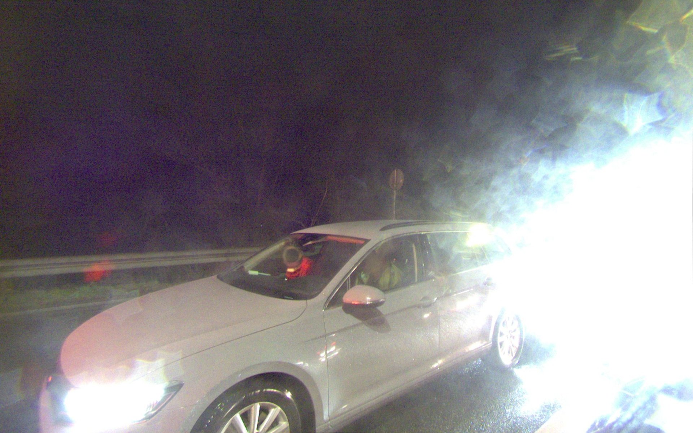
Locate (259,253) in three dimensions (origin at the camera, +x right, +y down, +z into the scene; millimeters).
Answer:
(-826, 396, 3599)

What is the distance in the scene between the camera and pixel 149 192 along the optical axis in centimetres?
1335

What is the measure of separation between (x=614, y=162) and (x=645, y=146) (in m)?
3.93

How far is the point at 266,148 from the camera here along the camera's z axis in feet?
55.5

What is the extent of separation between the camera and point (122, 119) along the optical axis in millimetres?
13360

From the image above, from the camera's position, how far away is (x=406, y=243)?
312 cm

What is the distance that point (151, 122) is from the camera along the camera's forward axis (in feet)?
46.3

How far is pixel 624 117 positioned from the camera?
4153 centimetres

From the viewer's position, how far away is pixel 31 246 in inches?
932

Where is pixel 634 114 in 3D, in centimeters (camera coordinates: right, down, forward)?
(3344, -1070, 4089)

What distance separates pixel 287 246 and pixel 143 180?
40.0 feet

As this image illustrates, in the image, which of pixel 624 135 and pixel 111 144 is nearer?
pixel 111 144

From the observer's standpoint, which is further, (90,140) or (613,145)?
(613,145)

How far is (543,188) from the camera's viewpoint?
3068 cm

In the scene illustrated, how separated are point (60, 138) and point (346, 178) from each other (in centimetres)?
1762

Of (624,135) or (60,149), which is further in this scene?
(624,135)

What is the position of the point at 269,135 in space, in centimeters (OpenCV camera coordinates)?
(-336, -345, 1671)

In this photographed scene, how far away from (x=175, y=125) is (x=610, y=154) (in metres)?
39.4

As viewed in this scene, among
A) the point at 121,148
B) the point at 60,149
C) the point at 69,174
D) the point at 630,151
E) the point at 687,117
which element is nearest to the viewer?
the point at 687,117

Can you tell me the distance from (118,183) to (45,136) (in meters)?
13.8

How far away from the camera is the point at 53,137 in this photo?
21.1 meters

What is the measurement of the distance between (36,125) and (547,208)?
125 feet

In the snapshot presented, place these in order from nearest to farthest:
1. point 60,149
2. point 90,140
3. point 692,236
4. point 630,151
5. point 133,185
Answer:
point 692,236 → point 90,140 → point 133,185 → point 60,149 → point 630,151
